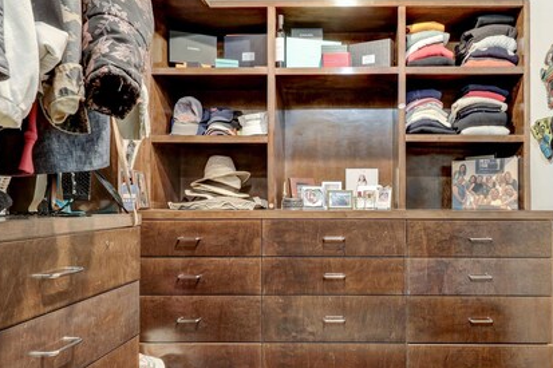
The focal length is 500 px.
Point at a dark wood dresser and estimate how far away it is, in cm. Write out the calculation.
Location: (350, 311)
Edges: (145, 307), (550, 319)
Size in the image = √((550 - 145)² + (319 - 307)²) = 405 px
Physical size ≈ 157.3 cm
Distance = focal length · physical size / size in the image = 500 · 157.3 / 405 = 194.2 cm
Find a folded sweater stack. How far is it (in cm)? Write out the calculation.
Location: (489, 43)
Edges: (455, 59), (517, 30)
Size in the image = √((517 - 455)² + (59 - 30)²) = 68 px
Physical size ≈ 30.0 cm
Distance = focal length · physical size / size in the image = 500 · 30.0 / 68 = 220.6 cm
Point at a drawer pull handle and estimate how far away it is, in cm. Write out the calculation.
Location: (58, 351)
Edges: (30, 355), (82, 339)
Size in the image = √((82 - 30)² + (355 - 339)²) = 54 px
Physical size ≈ 12.5 cm
Distance = focal length · physical size / size in the image = 500 · 12.5 / 54 = 115.7 cm
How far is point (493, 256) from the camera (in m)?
1.964
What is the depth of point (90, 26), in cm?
99.6
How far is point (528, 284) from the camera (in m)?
1.962
